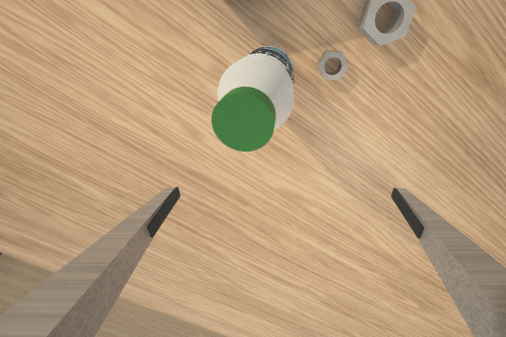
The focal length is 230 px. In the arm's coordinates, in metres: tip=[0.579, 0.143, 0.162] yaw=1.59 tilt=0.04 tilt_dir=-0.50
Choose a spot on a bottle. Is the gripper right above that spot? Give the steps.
Bottle: at (250, 106)
Where the gripper would land: (289, 97)
Error right in the image ≈ -0.016 m
Error up in the image ≈ 0.035 m (measured in the arm's xy plane; from this camera angle, the point appears below the landing spot)
Image right, in the arm's axes = (cos(yaw), sin(yaw)) = (cos(1.59), sin(1.59)) = (-0.019, 1.000)
Image up, in the arm's axes = (-sin(yaw), cos(yaw)) = (-1.000, -0.019)
Move = error right × image right + error up × image up = -0.016 × (-0.019, 1.000) + 0.035 × (-1.000, -0.019) = (-0.035, -0.017) m
Goal = tip + move = (0.579, 0.143) + (-0.035, -0.017) = (0.544, 0.126) m
Distance to move = √((-0.035)² + (-0.017)²) = 0.039 m
Lined up (within 0.02 m)? 0.039 ≥ 0.02, so no
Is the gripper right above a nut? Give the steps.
Nut: at (339, 68)
Where the gripper would land: (289, 97)
Error right in the image ≈ 0.050 m
Error up in the image ≈ 0.031 m
Image right, in the arm's axes = (cos(yaw), sin(yaw)) = (cos(1.59), sin(1.59)) = (-0.019, 1.000)
Image up, in the arm's axes = (-sin(yaw), cos(yaw)) = (-1.000, -0.019)
Move = error right × image right + error up × image up = 0.050 × (-0.019, 1.000) + 0.031 × (-1.000, -0.019) = (-0.032, 0.049) m
Goal = tip + move = (0.579, 0.143) + (-0.032, 0.049) = (0.547, 0.192) m
Distance to move = √((-0.032)² + 0.049²) = 0.059 m
Lined up (within 0.02 m)? 0.059 ≥ 0.02, so no
